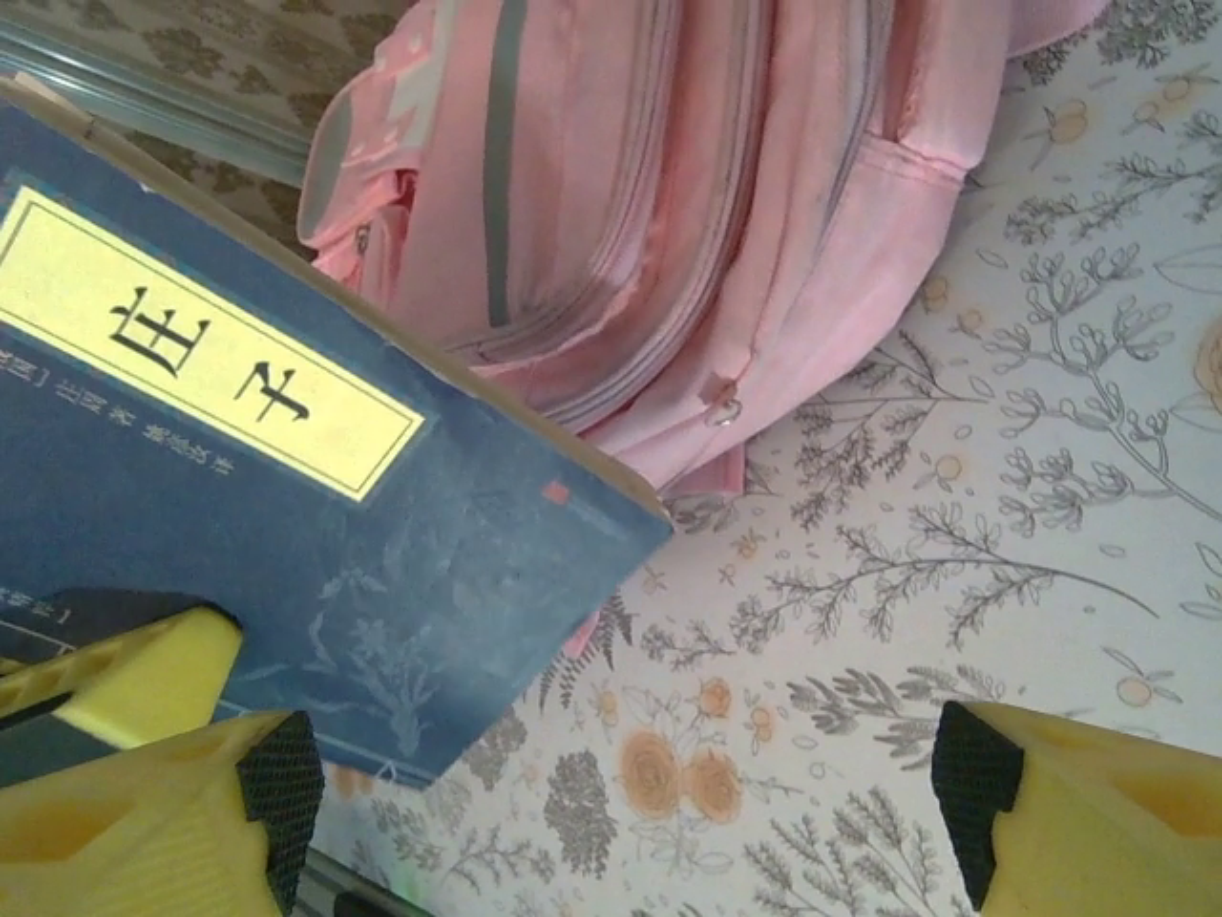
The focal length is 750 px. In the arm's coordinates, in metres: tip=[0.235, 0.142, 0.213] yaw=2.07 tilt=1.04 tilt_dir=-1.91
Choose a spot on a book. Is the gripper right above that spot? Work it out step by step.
Book: pixel (382, 574)
Where the gripper would land: (1125, 682)
Error right in the image ≈ -0.124 m
Error up in the image ≈ 0.034 m
Image right, in the arm's axes = (cos(yaw), sin(yaw)) = (cos(2.07), sin(2.07)) = (-0.479, 0.878)
Image up, in the arm's axes = (-sin(yaw), cos(yaw)) = (-0.878, -0.479)
Move = error right × image right + error up × image up = -0.124 × (-0.479, 0.878) + 0.034 × (-0.878, -0.479) = (0.030, -0.125) m
Goal = tip + move = (0.235, 0.142) + (0.030, -0.125) = (0.265, 0.017) m
Length of the move = √(0.030² + (-0.125)²) = 0.129 m
Lined up (within 0.02 m)? 0.129 ≥ 0.02, so no
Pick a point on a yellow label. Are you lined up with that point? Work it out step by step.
Yellow label: pixel (212, 344)
Where the gripper would land: (1125, 682)
Error right in the image ≈ -0.101 m
Error up in the image ≈ 0.079 m
Image right, in the arm's axes = (cos(yaw), sin(yaw)) = (cos(2.07), sin(2.07)) = (-0.479, 0.878)
Image up, in the arm's axes = (-sin(yaw), cos(yaw)) = (-0.878, -0.479)
Move = error right × image right + error up × image up = -0.101 × (-0.479, 0.878) + 0.079 × (-0.878, -0.479) = (-0.021, -0.127) m
Goal = tip + move = (0.235, 0.142) + (-0.021, -0.127) = (0.214, 0.015) m
Length of the move = √((-0.021)² + (-0.127)²) = 0.129 m
Lined up (within 0.02 m)? 0.129 ≥ 0.02, so no
